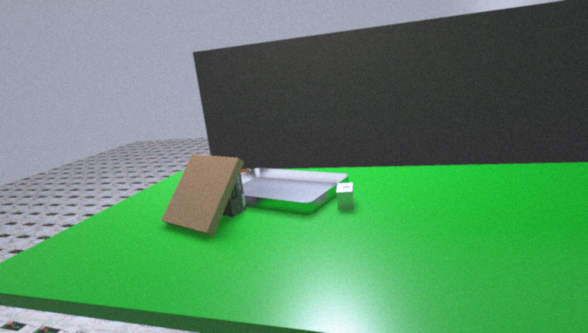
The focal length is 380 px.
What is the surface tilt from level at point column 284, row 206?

90°.

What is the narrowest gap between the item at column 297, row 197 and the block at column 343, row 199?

1.9 cm.

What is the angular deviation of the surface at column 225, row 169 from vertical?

43°.

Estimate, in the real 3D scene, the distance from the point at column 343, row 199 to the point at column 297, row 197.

16.7 cm.

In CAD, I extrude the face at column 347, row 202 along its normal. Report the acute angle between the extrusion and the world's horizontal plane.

0°.

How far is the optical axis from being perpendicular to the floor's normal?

15°.

